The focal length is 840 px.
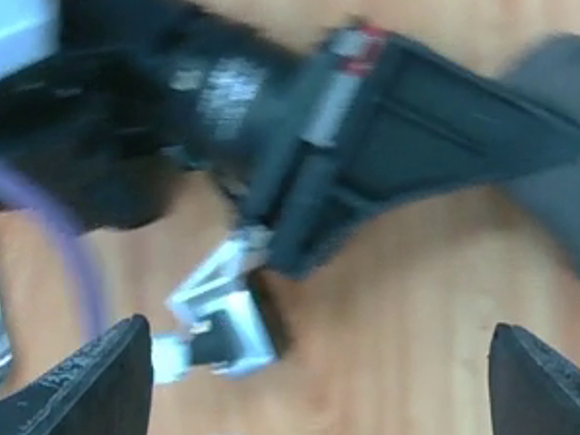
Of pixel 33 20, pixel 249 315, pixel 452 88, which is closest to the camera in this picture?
pixel 33 20

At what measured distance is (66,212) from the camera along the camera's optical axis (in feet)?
1.260

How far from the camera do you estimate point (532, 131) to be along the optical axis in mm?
303

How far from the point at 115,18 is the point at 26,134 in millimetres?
65

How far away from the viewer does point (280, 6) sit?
1.368ft

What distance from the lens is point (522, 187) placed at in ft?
1.069

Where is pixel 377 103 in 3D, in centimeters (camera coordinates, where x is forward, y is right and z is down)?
(30.4, 3.2, -4.1)

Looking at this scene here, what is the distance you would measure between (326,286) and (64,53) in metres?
0.163

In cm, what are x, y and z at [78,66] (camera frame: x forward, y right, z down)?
(30.8, -7.6, -5.4)

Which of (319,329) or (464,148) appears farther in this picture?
(319,329)

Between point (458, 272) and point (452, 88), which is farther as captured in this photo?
point (458, 272)

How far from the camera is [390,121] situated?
0.305 m

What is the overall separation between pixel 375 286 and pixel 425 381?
4.9cm

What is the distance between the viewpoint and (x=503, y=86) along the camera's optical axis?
302 mm

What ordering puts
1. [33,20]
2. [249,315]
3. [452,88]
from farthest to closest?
[249,315] > [452,88] > [33,20]

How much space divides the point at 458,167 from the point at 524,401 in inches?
7.71

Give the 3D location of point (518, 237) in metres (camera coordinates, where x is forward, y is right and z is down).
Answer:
(0.356, 0.098, 0.009)

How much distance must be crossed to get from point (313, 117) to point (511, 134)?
72 millimetres

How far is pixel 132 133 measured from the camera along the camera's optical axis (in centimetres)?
34.4

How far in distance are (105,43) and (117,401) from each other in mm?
233

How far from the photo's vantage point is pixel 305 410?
39.6 cm

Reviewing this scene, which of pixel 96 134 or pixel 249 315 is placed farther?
pixel 249 315

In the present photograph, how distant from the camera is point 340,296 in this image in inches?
15.41
